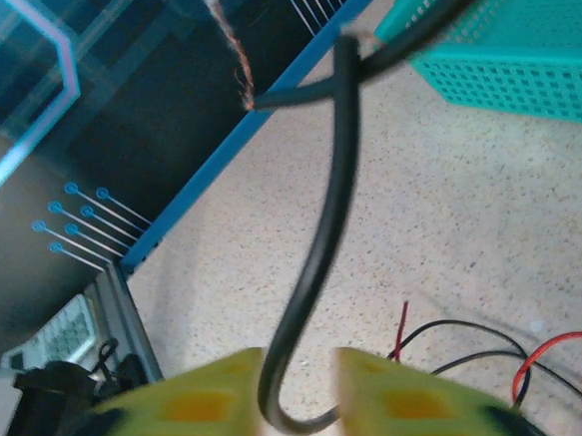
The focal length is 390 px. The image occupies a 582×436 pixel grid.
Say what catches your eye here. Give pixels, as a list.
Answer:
- hanging black cable (322, 248)

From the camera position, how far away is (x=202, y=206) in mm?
588

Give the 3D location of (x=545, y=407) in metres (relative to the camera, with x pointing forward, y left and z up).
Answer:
(0.239, -0.159, -0.119)

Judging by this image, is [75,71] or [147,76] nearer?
[75,71]

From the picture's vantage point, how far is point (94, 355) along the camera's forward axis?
1.736 ft

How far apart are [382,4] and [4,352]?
2.693 feet

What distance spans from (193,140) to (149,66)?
129 mm

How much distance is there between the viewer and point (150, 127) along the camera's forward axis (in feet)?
1.96

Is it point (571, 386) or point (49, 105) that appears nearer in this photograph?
point (571, 386)

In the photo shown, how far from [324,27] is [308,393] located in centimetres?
58.9

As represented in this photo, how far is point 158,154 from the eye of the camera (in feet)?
2.04

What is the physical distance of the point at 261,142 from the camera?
585 mm

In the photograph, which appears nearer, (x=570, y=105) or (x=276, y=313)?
(x=570, y=105)

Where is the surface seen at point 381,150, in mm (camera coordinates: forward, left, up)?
(434, -101, 75)

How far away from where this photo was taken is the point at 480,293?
296mm

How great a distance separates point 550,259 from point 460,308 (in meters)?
0.07

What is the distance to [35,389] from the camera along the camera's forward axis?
306 mm

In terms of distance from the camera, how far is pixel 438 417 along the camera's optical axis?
6.3cm
